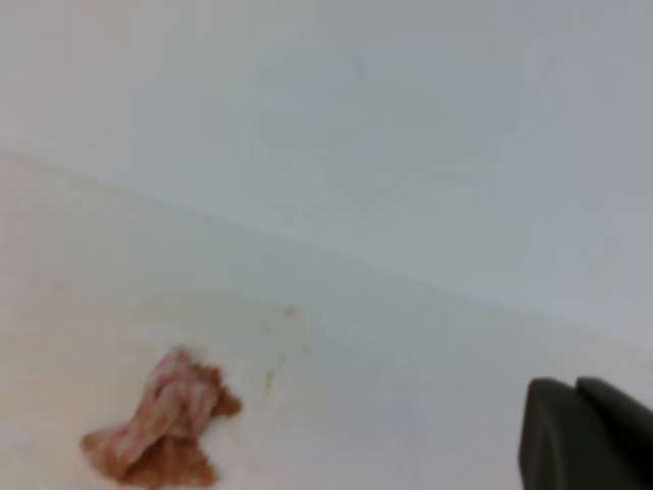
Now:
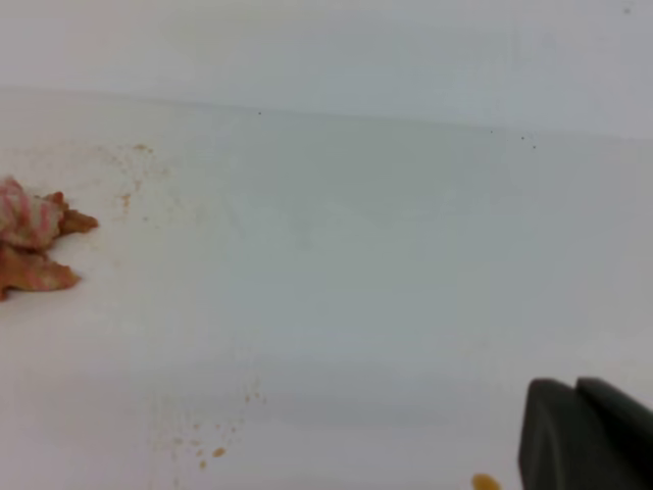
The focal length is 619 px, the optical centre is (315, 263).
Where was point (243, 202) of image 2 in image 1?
[370, 399]
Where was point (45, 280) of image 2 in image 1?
[195, 475]
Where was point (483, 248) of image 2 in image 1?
out of view
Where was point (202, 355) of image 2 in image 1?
out of view
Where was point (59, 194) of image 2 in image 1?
[216, 370]
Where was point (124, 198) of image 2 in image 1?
[268, 377]
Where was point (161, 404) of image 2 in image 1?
out of view
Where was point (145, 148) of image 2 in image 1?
[291, 314]
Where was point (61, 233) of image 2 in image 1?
[212, 414]
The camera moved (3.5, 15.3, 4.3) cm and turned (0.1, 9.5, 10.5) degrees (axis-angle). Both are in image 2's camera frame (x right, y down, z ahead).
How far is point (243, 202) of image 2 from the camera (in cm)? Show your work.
Match in image 1: (370, 399)
Lens distortion: small
With the camera's turn undone = (370, 399) rotated by (-0.1, -9.5, -10.5) degrees = (292, 397)
Shift in y = 397 - 202 = 195 px
Pixels from centre = 397 - 263 = 134 px
Depth = (focal length * move down - pixels from centre * move ahead) / shift = (619 * 15.3 - 134 * 4.3) / 195 = (9470.7 - 576.2) / 195 = 8894.5 / 195 = 45.6 cm
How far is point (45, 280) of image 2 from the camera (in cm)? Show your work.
Match in image 1: (195, 475)
Lens distortion: small
With the camera's turn undone = (195, 475) rotated by (-0.1, -9.5, -10.5) degrees = (128, 514)
Shift in y = 514 - 280 = 234 px
Pixels from centre = 514 - 263 = 251 px
Depth = (focal length * move down - pixels from centre * move ahead) / shift = (619 * 15.3 - 251 * 4.3) / 234 = (9470.7 - 1079.3) / 234 = 8391.4 / 234 = 35.9 cm
